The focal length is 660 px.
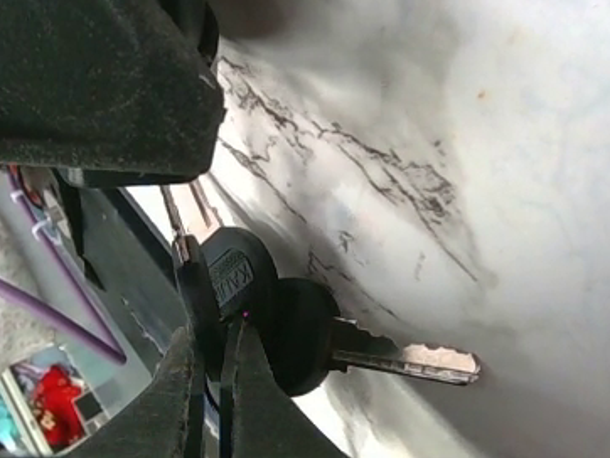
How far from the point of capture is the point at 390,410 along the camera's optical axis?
15.0 centimetres

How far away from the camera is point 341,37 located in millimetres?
104

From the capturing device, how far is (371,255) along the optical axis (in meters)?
0.126

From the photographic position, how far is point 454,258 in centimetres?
10.7

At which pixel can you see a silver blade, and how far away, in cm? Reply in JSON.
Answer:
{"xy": [415, 359], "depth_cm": 12.8}

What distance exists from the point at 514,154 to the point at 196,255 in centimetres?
6.7

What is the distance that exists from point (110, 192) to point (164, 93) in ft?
0.727

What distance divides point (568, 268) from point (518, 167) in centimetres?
1.5

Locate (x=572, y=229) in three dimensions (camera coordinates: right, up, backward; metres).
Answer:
(0.033, 0.000, -0.085)

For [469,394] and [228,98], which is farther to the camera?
[228,98]

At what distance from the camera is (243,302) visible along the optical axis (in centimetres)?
14.4

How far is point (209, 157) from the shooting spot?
3.53 inches

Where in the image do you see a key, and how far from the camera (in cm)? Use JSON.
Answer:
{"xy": [288, 334], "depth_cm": 14.6}

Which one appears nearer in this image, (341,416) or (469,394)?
(469,394)

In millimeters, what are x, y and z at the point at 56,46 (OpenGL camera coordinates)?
(-29, 21, -75)

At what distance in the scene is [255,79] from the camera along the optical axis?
13.1 centimetres

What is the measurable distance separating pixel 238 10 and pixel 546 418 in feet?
0.292

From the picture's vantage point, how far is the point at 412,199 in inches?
4.27

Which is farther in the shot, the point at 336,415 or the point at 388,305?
the point at 336,415
